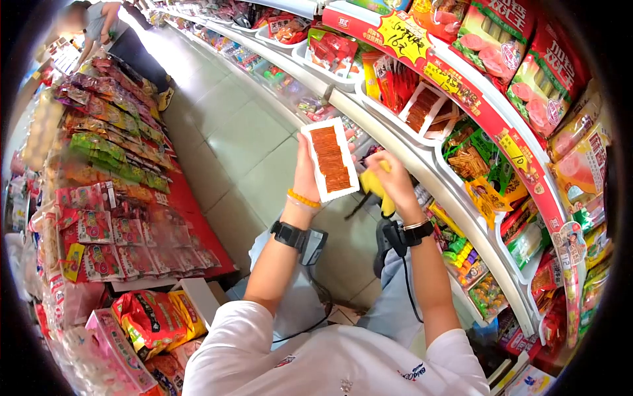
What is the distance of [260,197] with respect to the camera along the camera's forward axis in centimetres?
98.7

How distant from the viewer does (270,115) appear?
1045 mm

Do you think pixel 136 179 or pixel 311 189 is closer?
pixel 311 189

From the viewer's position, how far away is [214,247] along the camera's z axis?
2.470 feet

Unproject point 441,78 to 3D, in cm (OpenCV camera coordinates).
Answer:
(18.9, -16.6, 21.2)

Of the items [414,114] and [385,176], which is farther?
[414,114]

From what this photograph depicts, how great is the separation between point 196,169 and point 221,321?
3.175 feet

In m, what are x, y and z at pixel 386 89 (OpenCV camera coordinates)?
(0.176, -0.241, 0.404)

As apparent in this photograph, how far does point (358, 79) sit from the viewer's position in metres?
0.43

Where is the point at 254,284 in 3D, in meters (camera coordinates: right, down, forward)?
(-0.103, 0.167, 0.333)

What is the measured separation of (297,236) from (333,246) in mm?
560

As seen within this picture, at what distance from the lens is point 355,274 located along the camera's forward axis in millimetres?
823

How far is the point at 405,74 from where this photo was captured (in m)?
0.38

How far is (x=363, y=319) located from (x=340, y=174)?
0.40 metres

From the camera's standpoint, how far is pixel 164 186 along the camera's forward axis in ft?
2.33

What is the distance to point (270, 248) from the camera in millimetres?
351

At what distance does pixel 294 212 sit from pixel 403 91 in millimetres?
383

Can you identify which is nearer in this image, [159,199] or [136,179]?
[136,179]

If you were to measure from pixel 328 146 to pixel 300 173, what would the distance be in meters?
0.07

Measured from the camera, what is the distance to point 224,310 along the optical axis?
0.29 m

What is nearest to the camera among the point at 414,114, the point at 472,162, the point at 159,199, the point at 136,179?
the point at 472,162

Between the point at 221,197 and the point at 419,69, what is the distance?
37.52 inches

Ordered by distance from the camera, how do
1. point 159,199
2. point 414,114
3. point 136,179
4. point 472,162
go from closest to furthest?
point 472,162 → point 414,114 → point 136,179 → point 159,199
